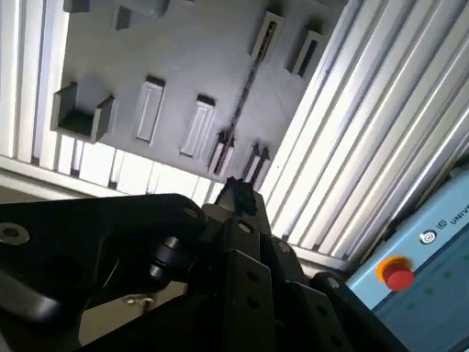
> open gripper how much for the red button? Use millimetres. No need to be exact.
30 mm
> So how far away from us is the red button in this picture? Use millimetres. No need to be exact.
369 mm
